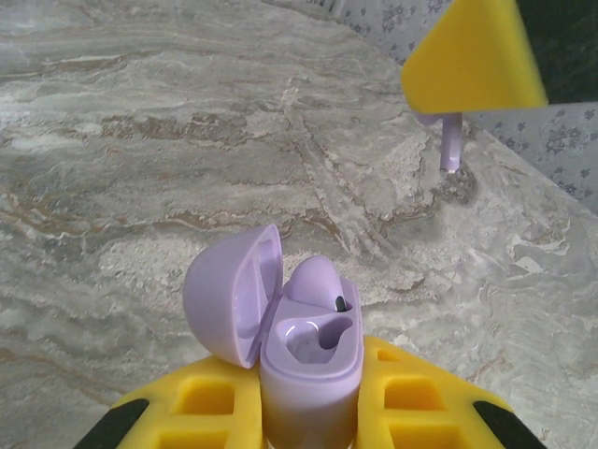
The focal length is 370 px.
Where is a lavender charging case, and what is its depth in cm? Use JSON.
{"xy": [302, 327], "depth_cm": 7.9}
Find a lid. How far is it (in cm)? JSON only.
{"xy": [234, 280], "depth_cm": 6.6}
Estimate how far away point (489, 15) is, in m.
0.082
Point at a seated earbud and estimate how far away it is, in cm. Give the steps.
Pixel: (314, 284)
Edge pixels: (314, 305), (326, 258)
Span in the image = √((326 − 314)² + (305 − 258)²) = 49 px
Physical span ≈ 1.2 cm
Depth = focal length × physical span / span in the image = 370 × 1.2 / 49 = 9.1 cm
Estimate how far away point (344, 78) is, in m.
0.479
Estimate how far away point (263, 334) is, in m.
0.076
